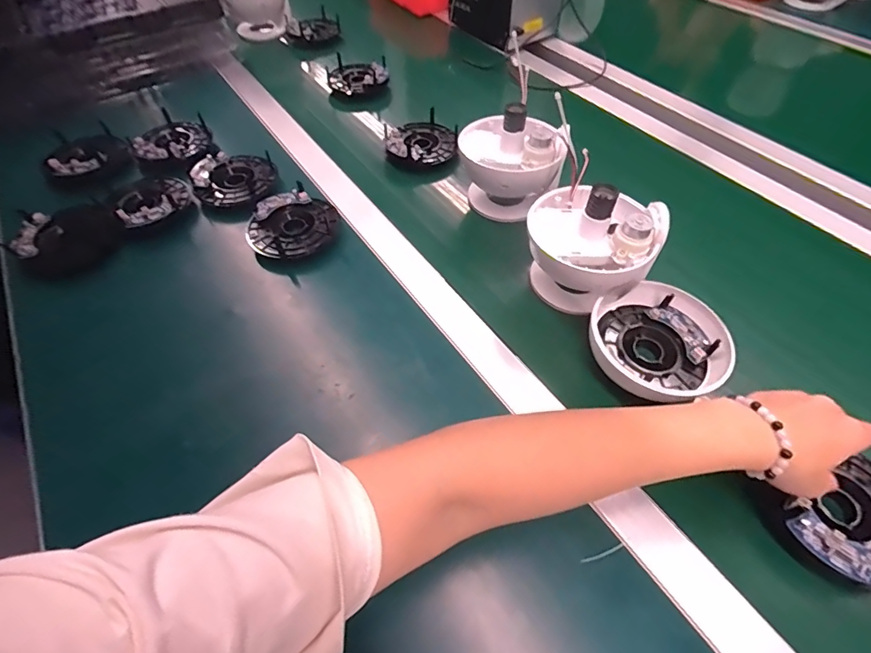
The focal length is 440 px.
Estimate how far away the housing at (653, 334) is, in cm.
39.2
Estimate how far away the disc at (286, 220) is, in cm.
50.0
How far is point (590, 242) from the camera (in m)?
0.377
